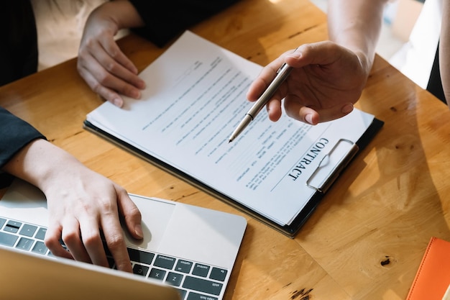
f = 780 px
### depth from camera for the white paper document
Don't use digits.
ninety-eight centimetres

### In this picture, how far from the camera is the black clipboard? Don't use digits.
ninety-one centimetres

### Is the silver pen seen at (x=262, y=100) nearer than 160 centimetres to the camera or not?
yes

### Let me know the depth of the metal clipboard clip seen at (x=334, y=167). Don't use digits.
ninety-three centimetres

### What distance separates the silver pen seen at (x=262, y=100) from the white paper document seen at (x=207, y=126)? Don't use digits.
eleven centimetres

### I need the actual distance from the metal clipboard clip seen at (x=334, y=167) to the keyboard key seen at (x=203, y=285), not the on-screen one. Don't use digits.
twenty-two centimetres

